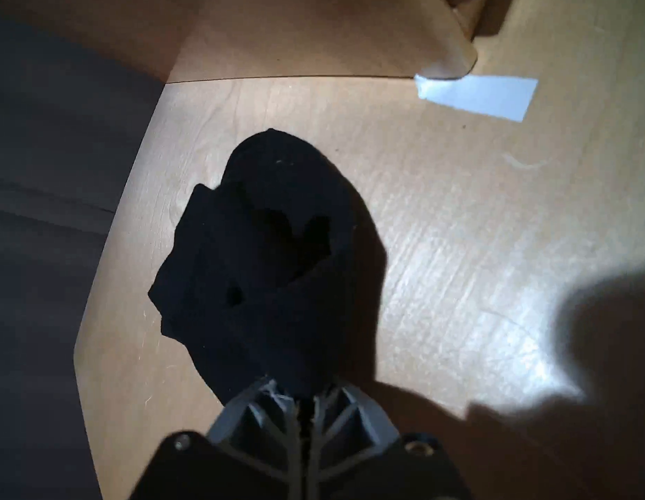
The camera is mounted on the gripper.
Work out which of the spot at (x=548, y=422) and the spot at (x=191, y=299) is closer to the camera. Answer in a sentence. Between the spot at (x=548, y=422) and the spot at (x=191, y=299), the one more in the foreground is the spot at (x=548, y=422).
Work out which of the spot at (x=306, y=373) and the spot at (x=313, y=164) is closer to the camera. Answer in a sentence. Between the spot at (x=306, y=373) and the spot at (x=313, y=164), the one more in the foreground is the spot at (x=306, y=373).
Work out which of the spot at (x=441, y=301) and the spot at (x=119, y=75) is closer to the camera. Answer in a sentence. Between the spot at (x=441, y=301) and the spot at (x=119, y=75), the one more in the foreground is the spot at (x=441, y=301).
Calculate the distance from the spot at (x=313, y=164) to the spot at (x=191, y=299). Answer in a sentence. In the real scene, the spot at (x=313, y=164) and the spot at (x=191, y=299) are separated by 106 mm, point to point.
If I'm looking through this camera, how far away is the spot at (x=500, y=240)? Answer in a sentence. Along the camera's viewing axis, the spot at (x=500, y=240) is 93 mm out.
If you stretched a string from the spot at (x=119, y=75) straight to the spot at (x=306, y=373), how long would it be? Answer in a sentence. A straight line from the spot at (x=119, y=75) to the spot at (x=306, y=373) would be 906 mm long.
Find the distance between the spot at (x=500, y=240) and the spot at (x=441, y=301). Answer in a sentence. Measured point to point, the spot at (x=500, y=240) and the spot at (x=441, y=301) are 24 mm apart.
